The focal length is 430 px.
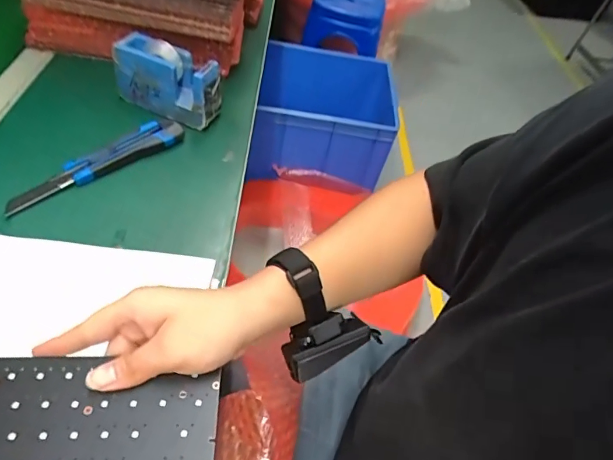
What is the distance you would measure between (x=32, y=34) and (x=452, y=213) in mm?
620

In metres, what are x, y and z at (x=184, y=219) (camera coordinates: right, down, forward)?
(-0.135, -0.011, 0.477)

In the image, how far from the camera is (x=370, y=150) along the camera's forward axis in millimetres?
1359

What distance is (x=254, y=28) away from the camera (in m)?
0.753

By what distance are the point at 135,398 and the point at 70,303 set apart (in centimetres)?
17.8

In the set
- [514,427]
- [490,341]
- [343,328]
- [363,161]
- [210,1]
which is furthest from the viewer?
[363,161]

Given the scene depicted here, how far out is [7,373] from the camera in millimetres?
296

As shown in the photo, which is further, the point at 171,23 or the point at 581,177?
the point at 171,23

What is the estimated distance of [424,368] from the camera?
0.287m

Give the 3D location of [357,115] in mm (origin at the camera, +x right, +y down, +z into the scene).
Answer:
(215, -483, 1828)

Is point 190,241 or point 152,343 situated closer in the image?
point 152,343

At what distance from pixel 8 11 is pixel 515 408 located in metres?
0.840

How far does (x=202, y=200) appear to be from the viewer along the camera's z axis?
50.1 centimetres

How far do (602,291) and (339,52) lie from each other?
4.701 ft

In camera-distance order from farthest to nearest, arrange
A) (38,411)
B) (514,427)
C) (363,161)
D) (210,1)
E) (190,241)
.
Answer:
(363,161), (210,1), (190,241), (38,411), (514,427)

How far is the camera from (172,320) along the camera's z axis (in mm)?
288

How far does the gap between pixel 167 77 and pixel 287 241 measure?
31.97 inches

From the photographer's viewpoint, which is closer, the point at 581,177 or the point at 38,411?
the point at 581,177

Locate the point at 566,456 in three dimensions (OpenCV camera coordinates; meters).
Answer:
(0.110, 0.096, 0.187)

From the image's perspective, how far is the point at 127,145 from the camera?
50.7 centimetres

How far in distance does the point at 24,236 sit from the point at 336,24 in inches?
56.29

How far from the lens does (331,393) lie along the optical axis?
0.475 m

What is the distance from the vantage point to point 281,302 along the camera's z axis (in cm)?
32.4
